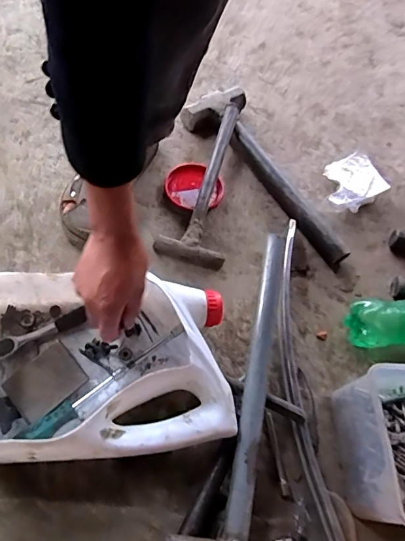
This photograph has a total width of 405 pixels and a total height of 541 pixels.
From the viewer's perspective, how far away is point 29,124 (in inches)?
28.75

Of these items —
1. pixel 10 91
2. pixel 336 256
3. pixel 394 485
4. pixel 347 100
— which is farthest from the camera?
pixel 347 100

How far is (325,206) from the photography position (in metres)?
0.731

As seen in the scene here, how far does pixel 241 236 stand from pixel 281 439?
0.979 feet

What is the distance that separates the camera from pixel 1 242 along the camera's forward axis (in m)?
0.610

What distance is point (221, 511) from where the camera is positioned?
493 mm

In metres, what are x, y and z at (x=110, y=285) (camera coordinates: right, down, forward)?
(-0.099, 0.016, 0.455)

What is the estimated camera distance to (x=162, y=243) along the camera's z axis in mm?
653

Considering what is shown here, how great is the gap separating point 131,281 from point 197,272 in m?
0.200

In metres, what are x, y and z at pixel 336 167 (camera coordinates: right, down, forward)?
(0.217, -0.172, 0.788)

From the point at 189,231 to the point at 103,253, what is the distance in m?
0.217

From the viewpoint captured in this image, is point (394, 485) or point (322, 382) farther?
point (322, 382)

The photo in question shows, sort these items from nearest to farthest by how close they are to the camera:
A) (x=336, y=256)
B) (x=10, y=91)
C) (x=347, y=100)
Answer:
1. (x=336, y=256)
2. (x=10, y=91)
3. (x=347, y=100)

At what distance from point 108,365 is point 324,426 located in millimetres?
282

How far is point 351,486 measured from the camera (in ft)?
1.745

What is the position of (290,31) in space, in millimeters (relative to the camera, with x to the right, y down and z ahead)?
(172, -492, 963)

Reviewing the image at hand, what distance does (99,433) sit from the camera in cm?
43.4

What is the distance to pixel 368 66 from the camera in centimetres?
95.5

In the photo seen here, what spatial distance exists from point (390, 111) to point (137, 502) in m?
0.802

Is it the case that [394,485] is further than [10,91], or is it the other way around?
[10,91]

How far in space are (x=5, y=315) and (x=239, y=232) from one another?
368 millimetres

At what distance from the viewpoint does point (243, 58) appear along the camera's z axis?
909 mm

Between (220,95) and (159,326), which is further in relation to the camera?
(220,95)
